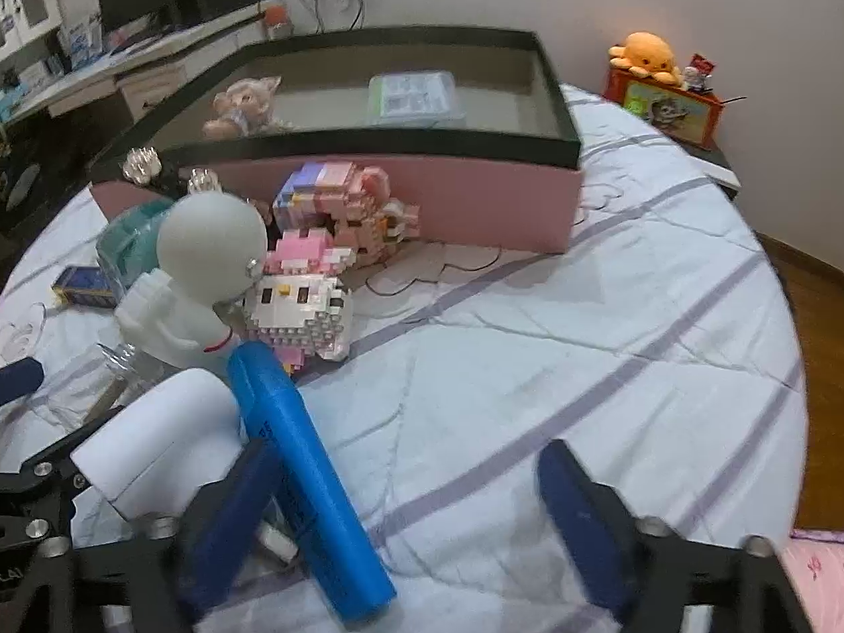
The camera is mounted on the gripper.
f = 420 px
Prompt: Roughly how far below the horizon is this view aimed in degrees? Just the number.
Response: 51

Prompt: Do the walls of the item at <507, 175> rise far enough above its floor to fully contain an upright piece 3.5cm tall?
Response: Yes.

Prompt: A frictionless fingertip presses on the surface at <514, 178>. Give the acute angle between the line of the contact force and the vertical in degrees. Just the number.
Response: 89

